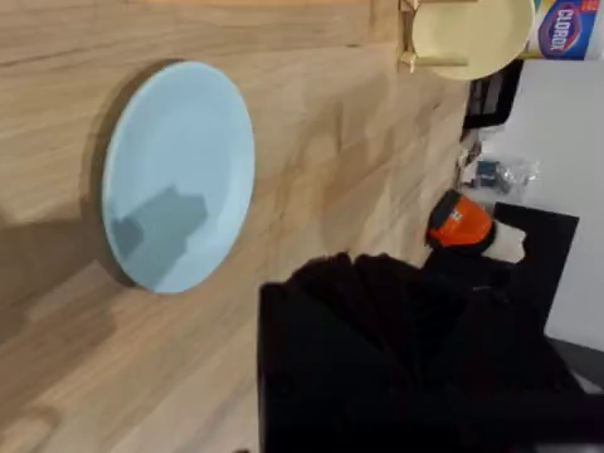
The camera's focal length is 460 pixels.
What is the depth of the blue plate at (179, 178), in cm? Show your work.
Physical span ≈ 11.2 cm
Edge pixels: (168, 291), (181, 60)
Span in pixels = √((181 - 168)² + (291 - 60)²) = 231 px
Distance from the camera = focal length · physical span / span in pixels = 460 · 11.2 / 231 = 22.3 cm
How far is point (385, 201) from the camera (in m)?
0.595
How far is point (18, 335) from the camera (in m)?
0.173
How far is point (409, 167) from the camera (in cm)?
67.5
